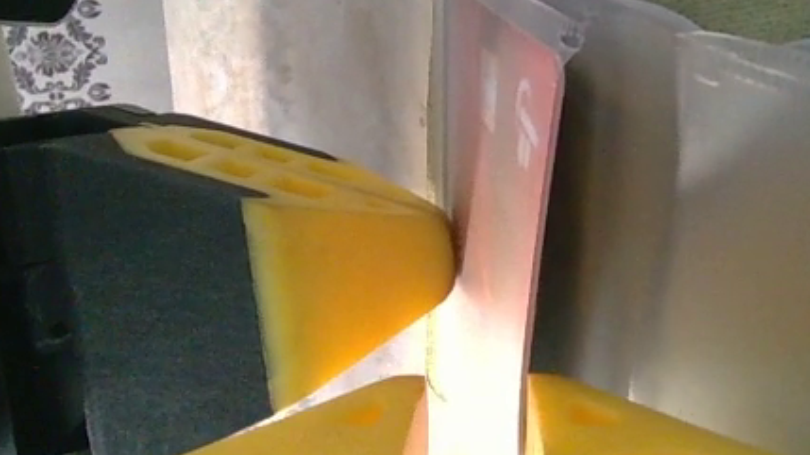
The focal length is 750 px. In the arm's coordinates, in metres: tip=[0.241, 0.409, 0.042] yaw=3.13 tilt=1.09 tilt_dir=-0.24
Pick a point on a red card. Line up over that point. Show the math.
Red card: at (499, 134)
Spot straight below the gripper: (655, 353)
Error right in the image ~ -0.024 m
Error up in the image ~ 0.029 m
Image right, in the arm's axes = (cos(yaw), sin(yaw)) = (cos(3.13), sin(3.13)) = (-1.000, 0.012)
Image up, in the arm's axes = (-sin(yaw), cos(yaw)) = (-0.012, -1.000)
Move = error right * image right + error up * image up = -0.024 * (-1.000, 0.012) + 0.029 * (-0.012, -1.000) = (0.024, -0.029) m
New position = tip + move = (0.241, 0.409) + (0.024, -0.029) = (0.265, 0.380) m
Length of the move = sqrt(0.024**2 + (-0.029)**2) = 0.038 m
Lined up before moving (within 0.02 m)? 0.038 >= 0.02, so no
